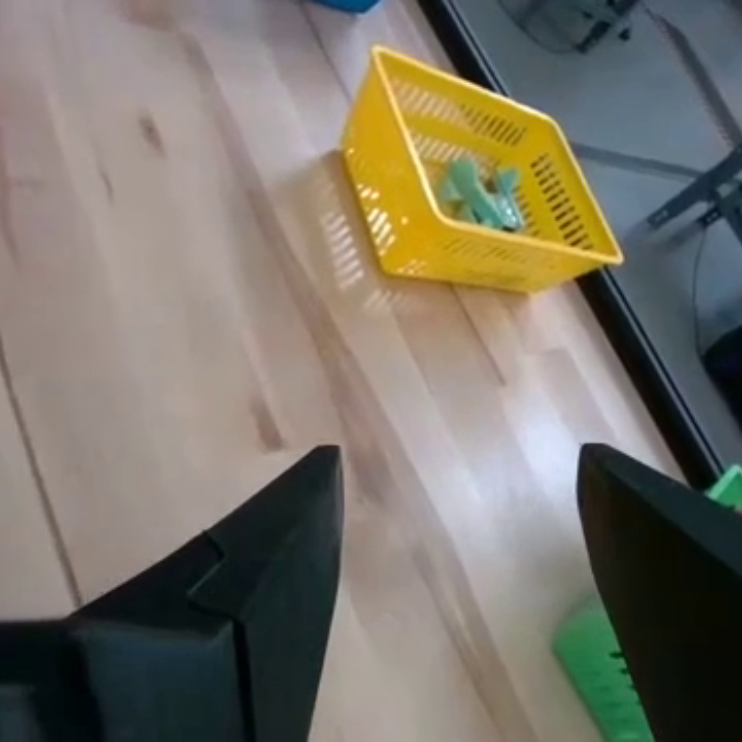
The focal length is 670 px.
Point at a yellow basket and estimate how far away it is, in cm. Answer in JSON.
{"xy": [427, 120], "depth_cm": 38.6}
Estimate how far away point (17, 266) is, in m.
0.228
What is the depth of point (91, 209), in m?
0.256
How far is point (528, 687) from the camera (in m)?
0.276
